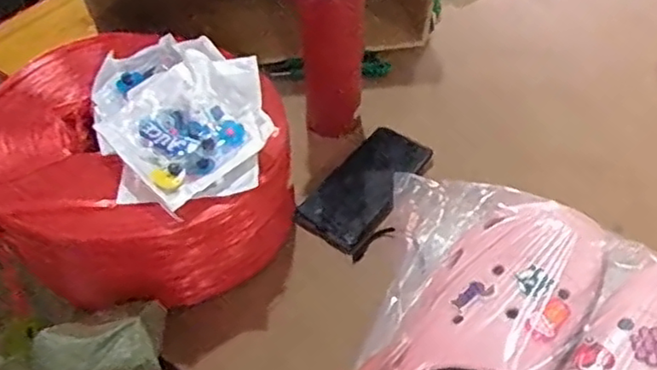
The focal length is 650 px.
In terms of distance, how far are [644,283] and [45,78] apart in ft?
1.823

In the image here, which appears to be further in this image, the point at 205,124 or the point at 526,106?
the point at 526,106

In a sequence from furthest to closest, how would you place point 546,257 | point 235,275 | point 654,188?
point 654,188 → point 235,275 → point 546,257

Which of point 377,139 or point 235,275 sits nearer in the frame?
point 235,275

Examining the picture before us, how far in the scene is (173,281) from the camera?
566 millimetres

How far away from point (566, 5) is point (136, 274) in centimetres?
71.7

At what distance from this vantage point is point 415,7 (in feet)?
2.757

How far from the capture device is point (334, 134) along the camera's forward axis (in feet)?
2.511

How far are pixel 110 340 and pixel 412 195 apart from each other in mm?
272

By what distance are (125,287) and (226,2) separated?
620 millimetres

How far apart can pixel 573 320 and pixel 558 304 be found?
1.3cm

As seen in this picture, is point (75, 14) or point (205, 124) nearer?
point (205, 124)

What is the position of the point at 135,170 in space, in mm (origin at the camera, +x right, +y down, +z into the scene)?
(-157, -12, 531)

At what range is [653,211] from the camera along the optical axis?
2.312 ft

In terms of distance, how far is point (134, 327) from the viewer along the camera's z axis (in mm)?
536

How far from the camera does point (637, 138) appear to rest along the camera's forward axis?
756 millimetres

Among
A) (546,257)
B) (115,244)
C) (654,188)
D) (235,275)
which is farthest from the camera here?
(654,188)

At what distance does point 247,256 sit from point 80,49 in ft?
0.887

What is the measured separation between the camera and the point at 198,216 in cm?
52.3

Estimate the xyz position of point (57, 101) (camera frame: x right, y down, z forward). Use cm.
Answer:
(-25.1, -7.7, 60.9)

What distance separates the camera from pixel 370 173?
71.1 cm

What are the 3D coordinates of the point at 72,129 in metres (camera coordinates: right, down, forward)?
(-0.230, -0.050, 0.590)

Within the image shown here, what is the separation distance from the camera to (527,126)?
0.766 metres
